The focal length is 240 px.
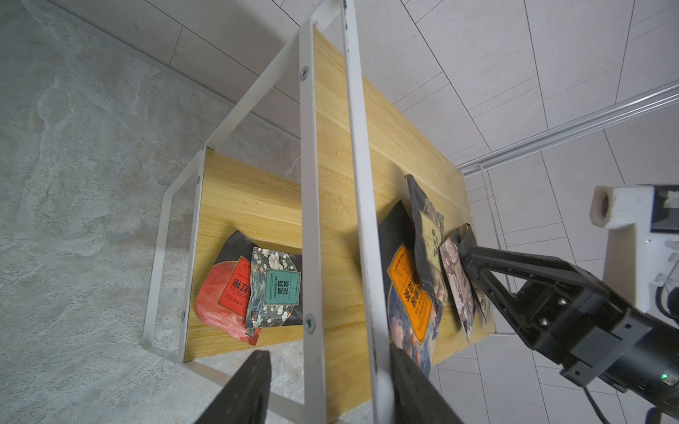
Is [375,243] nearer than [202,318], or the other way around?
[375,243]

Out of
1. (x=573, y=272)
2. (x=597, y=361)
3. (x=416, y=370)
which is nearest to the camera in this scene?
(x=416, y=370)

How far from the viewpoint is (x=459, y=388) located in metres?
0.710

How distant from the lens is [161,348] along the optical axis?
12.48 inches

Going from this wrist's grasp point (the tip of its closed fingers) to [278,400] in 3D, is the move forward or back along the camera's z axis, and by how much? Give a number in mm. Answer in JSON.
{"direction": "forward", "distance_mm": 25}

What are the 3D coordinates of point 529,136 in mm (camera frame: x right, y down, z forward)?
(528, -214, 622)

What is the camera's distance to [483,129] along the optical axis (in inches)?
23.89

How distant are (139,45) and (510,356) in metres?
1.034

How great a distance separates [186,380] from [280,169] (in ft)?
1.266

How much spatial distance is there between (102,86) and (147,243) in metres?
0.220

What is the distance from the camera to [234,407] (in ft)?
0.207

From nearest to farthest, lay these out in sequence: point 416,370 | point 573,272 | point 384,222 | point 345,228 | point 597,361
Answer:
point 416,370, point 345,228, point 384,222, point 597,361, point 573,272

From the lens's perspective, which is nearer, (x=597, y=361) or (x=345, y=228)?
(x=345, y=228)

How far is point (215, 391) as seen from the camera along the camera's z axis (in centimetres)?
35.0

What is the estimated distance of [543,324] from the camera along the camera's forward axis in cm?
21.6

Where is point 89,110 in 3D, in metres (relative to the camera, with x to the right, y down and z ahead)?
(-0.324, -0.144, 0.319)

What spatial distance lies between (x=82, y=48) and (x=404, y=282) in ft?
1.651

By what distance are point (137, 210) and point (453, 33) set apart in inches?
22.08

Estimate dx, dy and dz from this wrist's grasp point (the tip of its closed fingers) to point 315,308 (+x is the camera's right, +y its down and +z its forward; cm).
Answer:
(-0.6, -1.6, 0.5)

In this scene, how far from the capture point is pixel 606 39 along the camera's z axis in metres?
0.403

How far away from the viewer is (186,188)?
0.383 meters

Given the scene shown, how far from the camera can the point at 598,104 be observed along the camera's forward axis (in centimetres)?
52.4

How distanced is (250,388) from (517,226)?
83.0 cm

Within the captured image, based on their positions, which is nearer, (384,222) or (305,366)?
(305,366)

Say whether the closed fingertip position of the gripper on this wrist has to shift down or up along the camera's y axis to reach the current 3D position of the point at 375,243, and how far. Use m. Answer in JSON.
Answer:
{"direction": "up", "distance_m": 0.042}

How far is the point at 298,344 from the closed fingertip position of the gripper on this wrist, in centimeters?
41.3

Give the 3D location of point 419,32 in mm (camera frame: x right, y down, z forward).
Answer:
(153, -301, 399)
